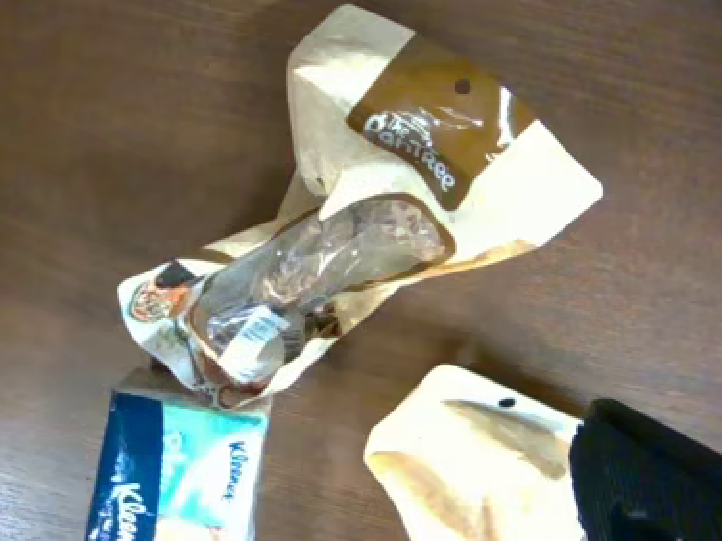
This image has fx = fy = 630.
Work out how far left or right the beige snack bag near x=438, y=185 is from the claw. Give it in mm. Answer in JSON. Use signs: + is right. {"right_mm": 79}
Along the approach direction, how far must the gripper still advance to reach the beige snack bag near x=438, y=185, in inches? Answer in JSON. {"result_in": 7.9}
